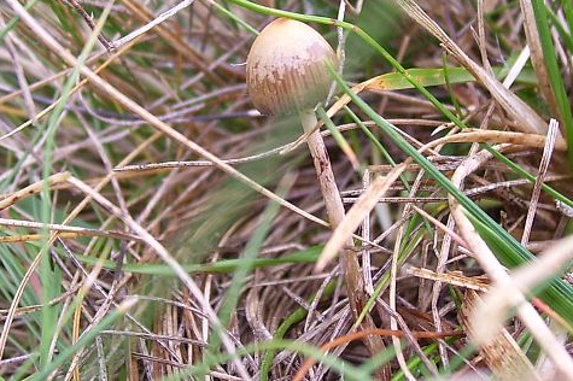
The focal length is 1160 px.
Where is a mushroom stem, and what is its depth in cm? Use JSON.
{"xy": [334, 221], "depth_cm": 18.5}
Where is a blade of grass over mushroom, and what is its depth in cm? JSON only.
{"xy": [276, 12], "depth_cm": 17.9}
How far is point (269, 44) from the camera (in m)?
0.17
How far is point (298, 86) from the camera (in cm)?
17.5
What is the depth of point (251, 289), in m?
0.21
